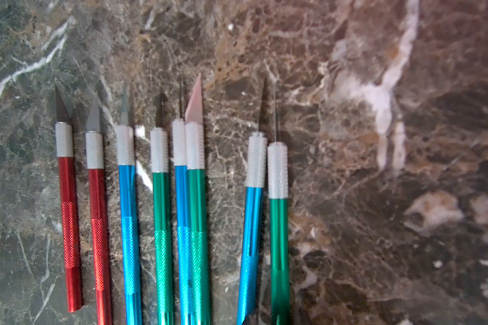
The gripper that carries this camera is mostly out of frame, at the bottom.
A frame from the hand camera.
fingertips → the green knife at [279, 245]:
30 mm.
